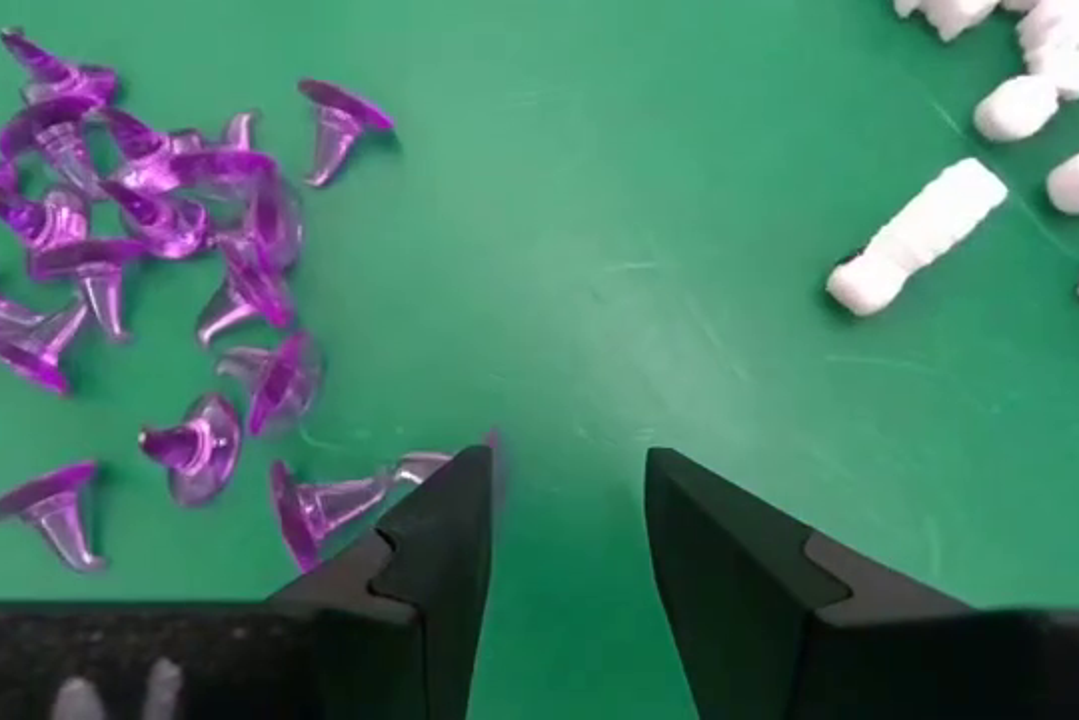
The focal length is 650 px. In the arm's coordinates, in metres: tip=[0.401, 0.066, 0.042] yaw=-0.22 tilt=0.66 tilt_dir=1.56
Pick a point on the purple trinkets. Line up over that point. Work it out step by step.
Purple trinkets: at (98, 261)
Going straight down, the gripper lands at: (578, 488)
Offset right in the picture ≈ -0.107 m
Offset up in the picture ≈ 0.051 m
Picture right, in the arm's axes = (cos(yaw), sin(yaw)) = (cos(-0.22), sin(-0.22)) = (0.976, -0.218)
Picture up, in the arm's axes = (-sin(yaw), cos(yaw)) = (0.218, 0.976)
Move = offset right · picture right + offset up · picture up = -0.107 · (0.976, -0.218) + 0.051 · (0.218, 0.976) = (-0.093, 0.073) m
Target = tip + move = (0.401, 0.066) + (-0.093, 0.073) = (0.308, 0.139) m
Distance to move = √((-0.093)² + 0.073²) = 0.118 m
Lined up already (within 0.02 m)? 0.118 ≥ 0.02, so no
